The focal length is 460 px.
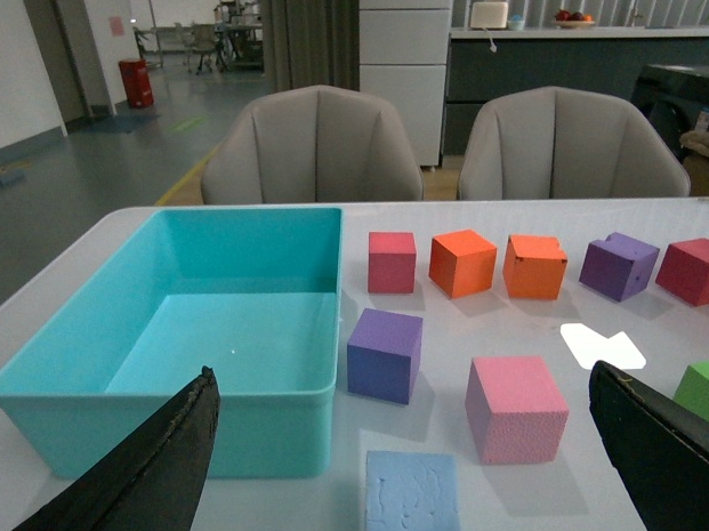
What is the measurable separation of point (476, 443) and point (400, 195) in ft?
2.126

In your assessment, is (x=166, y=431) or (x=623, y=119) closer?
(x=166, y=431)

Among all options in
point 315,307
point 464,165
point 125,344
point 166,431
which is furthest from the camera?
point 464,165

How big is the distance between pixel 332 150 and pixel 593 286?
623 mm

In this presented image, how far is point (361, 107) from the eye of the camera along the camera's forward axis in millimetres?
974

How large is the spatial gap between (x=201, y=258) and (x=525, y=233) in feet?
1.657

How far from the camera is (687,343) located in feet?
1.637

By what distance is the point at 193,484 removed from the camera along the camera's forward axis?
0.280ft

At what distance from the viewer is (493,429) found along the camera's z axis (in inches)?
13.49

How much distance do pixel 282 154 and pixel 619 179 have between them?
732mm

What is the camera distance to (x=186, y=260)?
0.594 m

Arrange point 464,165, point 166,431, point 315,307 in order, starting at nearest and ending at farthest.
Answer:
1. point 166,431
2. point 315,307
3. point 464,165

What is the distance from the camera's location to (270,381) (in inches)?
17.61

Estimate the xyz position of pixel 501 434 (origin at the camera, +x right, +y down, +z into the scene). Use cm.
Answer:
(11.2, 12.9, 34.6)

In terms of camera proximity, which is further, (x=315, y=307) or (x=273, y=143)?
(x=273, y=143)

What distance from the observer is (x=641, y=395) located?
0.085m

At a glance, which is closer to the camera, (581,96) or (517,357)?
(517,357)

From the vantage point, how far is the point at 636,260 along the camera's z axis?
0.534 m

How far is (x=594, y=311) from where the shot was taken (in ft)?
1.804

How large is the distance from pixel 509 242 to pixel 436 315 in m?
0.142

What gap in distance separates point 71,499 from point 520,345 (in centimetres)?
48.9

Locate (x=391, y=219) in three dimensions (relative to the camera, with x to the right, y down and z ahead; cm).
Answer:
(6.3, -7.9, 79.7)

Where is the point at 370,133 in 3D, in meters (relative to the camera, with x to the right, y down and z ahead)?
(0.034, -0.283, 0.977)
